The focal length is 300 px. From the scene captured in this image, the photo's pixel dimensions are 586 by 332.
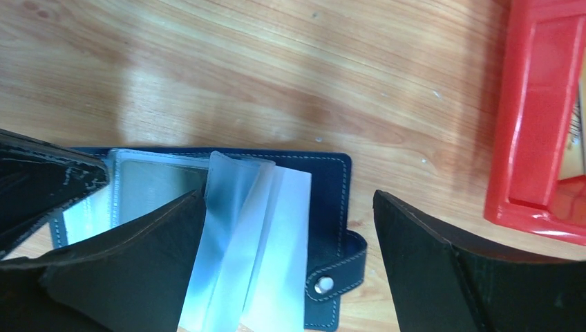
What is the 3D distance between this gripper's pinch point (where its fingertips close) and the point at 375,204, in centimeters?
4.9

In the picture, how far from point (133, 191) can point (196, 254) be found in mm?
44

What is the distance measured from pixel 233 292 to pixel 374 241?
0.099 m

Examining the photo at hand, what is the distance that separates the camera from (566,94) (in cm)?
13.6

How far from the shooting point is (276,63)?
0.507ft

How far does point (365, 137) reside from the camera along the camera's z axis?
17.3 cm

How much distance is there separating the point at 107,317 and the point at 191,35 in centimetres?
12.5

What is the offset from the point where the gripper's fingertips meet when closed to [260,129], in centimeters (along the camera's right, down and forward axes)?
(-1.0, -3.7, 1.3)

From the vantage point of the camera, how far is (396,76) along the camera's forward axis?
166 mm

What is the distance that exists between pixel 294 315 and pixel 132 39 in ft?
0.499

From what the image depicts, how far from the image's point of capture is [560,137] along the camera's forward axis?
0.464 ft

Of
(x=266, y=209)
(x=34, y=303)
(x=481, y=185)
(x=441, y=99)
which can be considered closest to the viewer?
(x=34, y=303)

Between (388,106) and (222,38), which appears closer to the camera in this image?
(222,38)

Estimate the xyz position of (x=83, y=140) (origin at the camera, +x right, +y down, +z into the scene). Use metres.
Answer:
(-0.105, -0.012, 0.150)

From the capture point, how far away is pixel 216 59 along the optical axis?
15.0cm

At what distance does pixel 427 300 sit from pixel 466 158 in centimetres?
12.6

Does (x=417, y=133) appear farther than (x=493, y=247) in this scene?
Yes

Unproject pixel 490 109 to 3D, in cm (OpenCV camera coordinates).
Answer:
(12.4, -3.4, 18.1)

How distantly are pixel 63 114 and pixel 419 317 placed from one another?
179mm

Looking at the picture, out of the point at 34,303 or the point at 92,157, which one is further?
the point at 92,157

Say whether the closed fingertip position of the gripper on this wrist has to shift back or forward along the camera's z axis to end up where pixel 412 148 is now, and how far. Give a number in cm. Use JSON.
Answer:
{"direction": "forward", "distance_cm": 3.0}

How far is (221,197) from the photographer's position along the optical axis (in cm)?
14.3

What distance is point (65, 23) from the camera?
0.136 meters

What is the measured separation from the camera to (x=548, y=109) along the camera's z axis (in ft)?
0.463

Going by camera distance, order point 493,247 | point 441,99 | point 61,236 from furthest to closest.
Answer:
point 441,99, point 61,236, point 493,247

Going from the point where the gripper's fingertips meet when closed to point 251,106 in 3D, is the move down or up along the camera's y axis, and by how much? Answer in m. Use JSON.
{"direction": "up", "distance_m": 0.049}

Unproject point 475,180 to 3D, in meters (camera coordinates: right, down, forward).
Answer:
(0.121, 0.011, 0.193)
